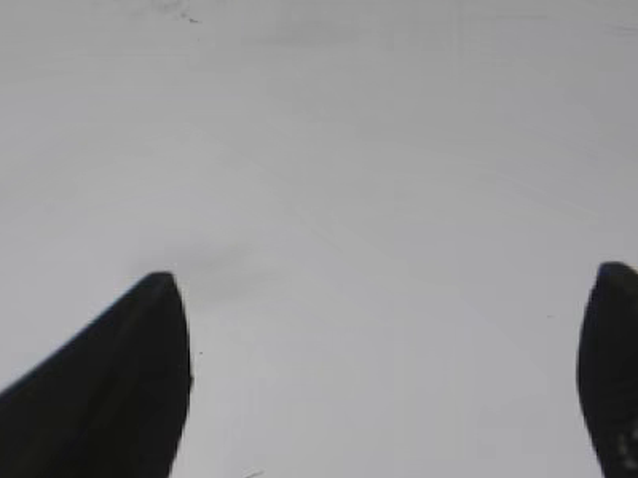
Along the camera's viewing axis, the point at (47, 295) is 353 mm out.
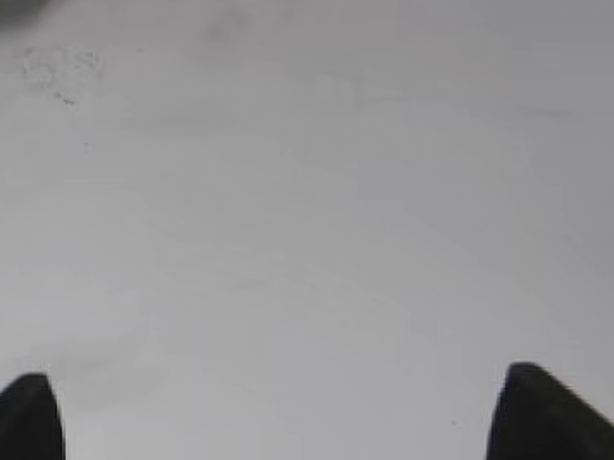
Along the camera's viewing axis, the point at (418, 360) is 355 mm out.
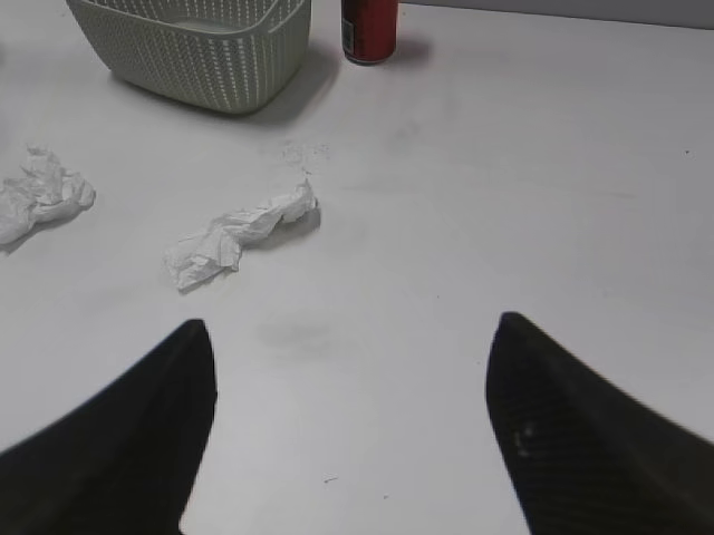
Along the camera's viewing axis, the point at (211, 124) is 498 mm out.
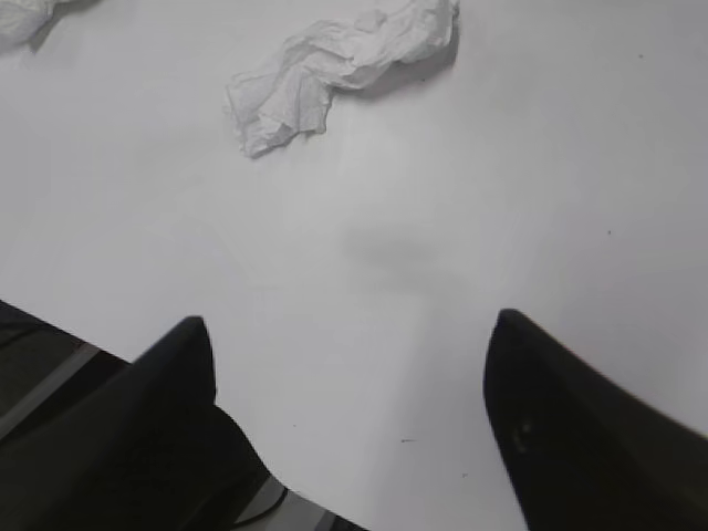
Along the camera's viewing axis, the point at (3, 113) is 308 mm out.
